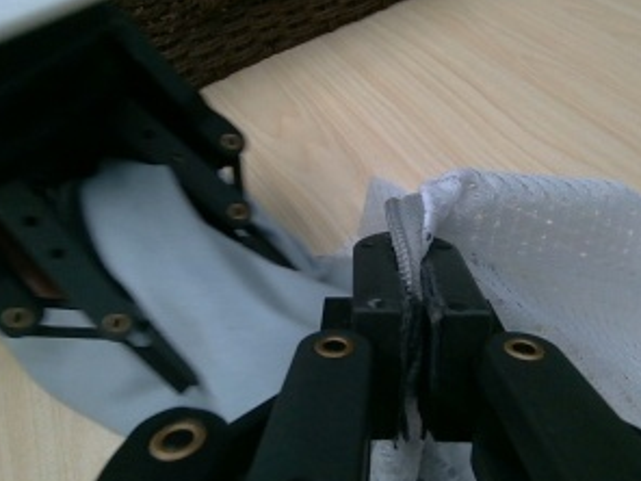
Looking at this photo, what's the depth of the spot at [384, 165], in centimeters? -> 29.5
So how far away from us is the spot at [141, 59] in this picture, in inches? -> 5.1
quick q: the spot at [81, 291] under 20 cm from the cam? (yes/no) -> yes
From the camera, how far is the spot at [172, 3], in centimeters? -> 32.1
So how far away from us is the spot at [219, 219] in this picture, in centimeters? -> 16.0
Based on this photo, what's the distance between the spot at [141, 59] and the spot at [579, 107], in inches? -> 10.9
